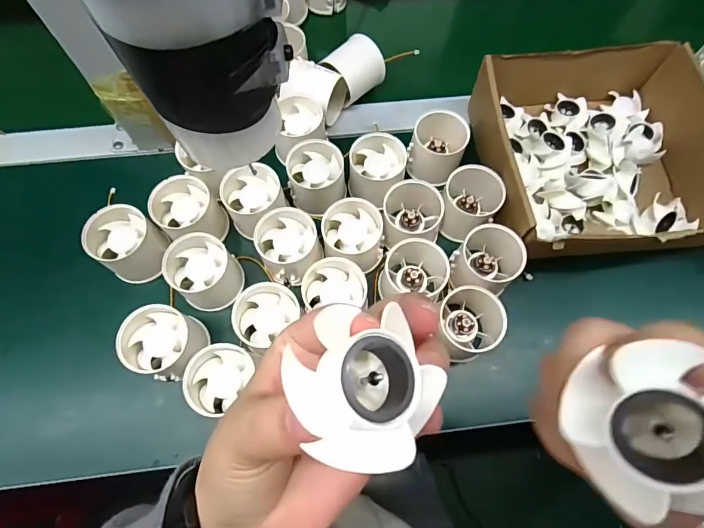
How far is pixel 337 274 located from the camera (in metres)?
0.333

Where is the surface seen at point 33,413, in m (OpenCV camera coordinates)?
(-0.273, 0.128, 0.347)

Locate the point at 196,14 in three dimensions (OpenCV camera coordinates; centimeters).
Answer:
(-5.0, -8.0, 13.0)

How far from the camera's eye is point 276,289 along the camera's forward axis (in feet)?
1.054

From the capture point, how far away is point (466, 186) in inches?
15.42

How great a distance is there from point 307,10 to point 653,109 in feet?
1.316

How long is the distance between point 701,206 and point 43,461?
24.44 inches

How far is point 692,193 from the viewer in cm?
38.3

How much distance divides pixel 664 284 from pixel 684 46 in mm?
224

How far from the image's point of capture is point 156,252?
0.340 meters

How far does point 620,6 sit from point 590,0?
110 mm

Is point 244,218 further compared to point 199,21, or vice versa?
point 244,218

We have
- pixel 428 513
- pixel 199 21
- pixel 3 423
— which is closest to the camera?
pixel 199 21

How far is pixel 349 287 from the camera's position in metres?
0.334

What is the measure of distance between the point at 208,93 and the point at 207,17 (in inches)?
1.54

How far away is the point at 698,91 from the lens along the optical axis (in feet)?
1.214

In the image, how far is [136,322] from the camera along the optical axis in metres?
0.310

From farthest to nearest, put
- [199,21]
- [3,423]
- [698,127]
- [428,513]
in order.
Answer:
[428,513]
[698,127]
[3,423]
[199,21]

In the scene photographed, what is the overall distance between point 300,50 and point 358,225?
20.8 cm

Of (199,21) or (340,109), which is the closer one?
(199,21)

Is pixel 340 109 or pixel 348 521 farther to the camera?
pixel 340 109

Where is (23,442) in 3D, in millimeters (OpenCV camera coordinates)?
(-276, 150, 339)

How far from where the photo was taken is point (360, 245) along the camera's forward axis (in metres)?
0.344
